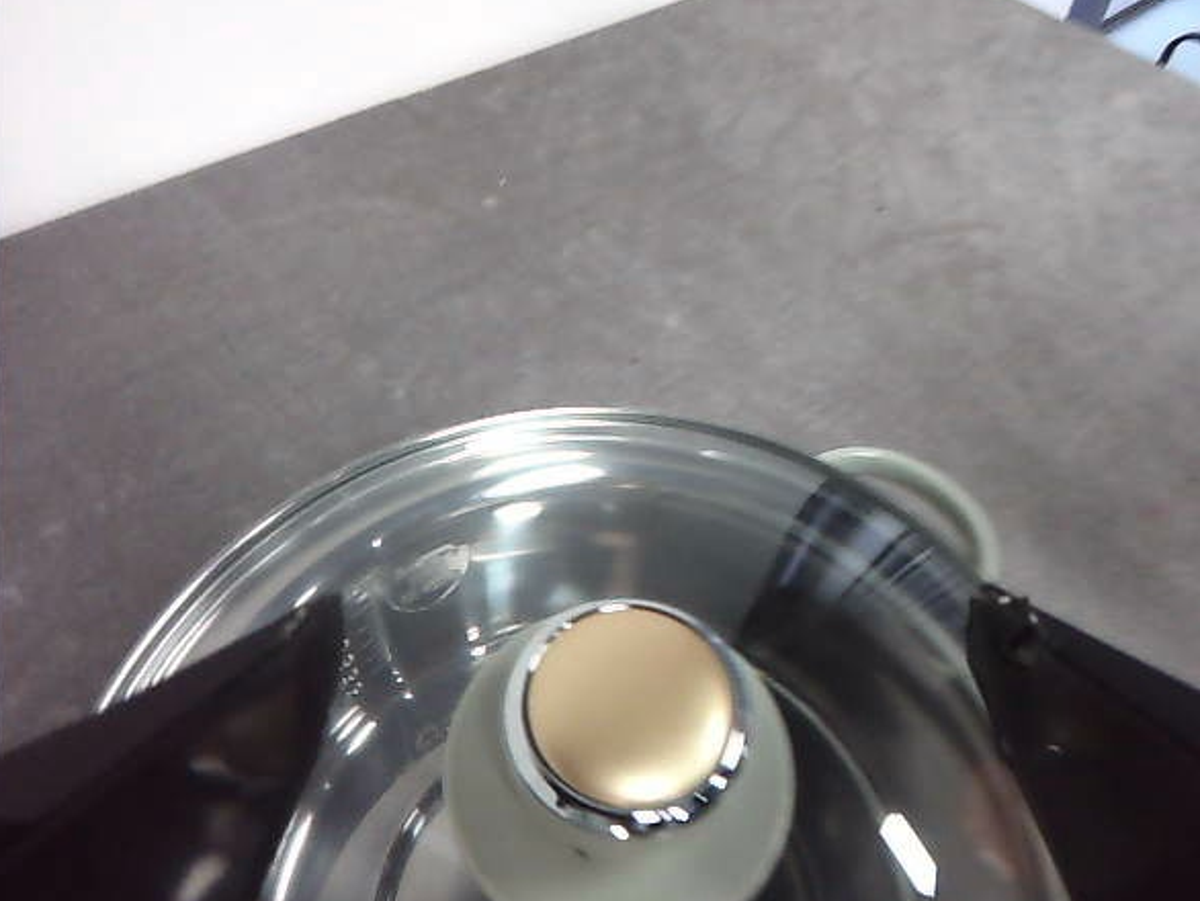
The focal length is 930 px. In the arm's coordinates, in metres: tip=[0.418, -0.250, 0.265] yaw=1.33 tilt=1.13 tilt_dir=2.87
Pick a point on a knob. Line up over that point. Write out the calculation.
Knob: pixel (627, 707)
Where the gripper would land: (642, 773)
Gap right in the image ≈ -0.003 m
Gap up in the image ≈ 0.013 m
Image right, in the arm's axes = (cos(yaw), sin(yaw)) = (cos(1.33), sin(1.33)) = (0.238, 0.971)
Image up, in the arm's axes = (-sin(yaw), cos(yaw)) = (-0.971, 0.238)
Move = gap right × image right + gap up × image up = -0.003 × (0.238, 0.971) + 0.013 × (-0.971, 0.238) = (-0.013, 0.000) m
Target = tip + move = (0.418, -0.250) + (-0.013, 0.000) = (0.405, -0.250) m
Length of the move = √((-0.013)² + 0.000²) = 0.013 m
Lined up before the move (within 0.02 m)? 0.013 < 0.02, so yes
